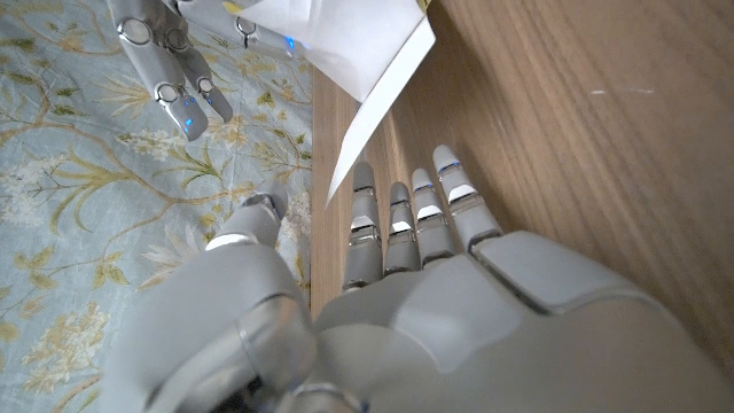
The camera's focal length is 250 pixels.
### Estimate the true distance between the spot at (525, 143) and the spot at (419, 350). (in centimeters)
Roughly 15.2 cm in a straight line.

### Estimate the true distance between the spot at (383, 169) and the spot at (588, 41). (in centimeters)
Roughly 20.3 cm in a straight line.

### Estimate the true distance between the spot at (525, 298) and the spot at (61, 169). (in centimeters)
Roughly 63.9 cm in a straight line.

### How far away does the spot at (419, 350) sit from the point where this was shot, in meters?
Looks like 0.055 m.

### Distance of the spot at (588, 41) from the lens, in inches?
The camera is 5.3 in from the spot at (588, 41).

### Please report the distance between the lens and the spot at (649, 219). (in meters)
The depth is 0.108 m.

